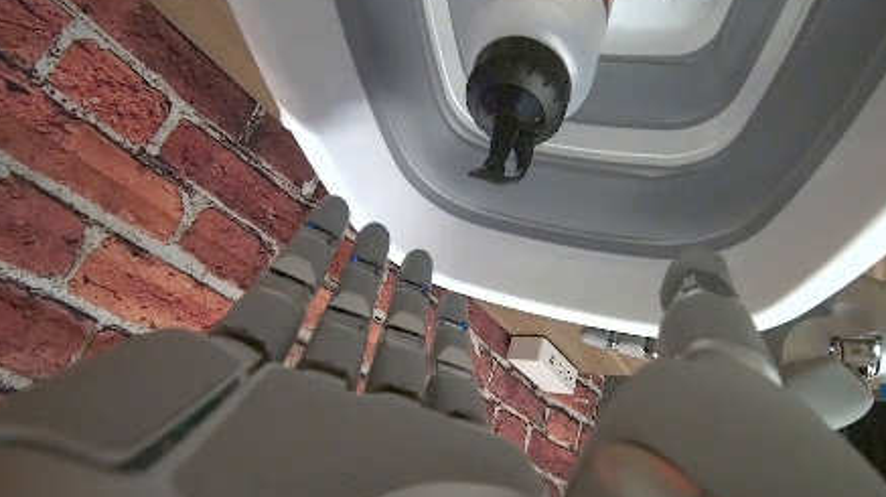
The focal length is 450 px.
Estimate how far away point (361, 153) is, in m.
0.233
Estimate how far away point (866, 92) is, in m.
0.161
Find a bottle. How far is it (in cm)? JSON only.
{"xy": [538, 29], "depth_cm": 19.0}
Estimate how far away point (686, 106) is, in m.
0.275
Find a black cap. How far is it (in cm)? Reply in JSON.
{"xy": [520, 84], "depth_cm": 18.4}
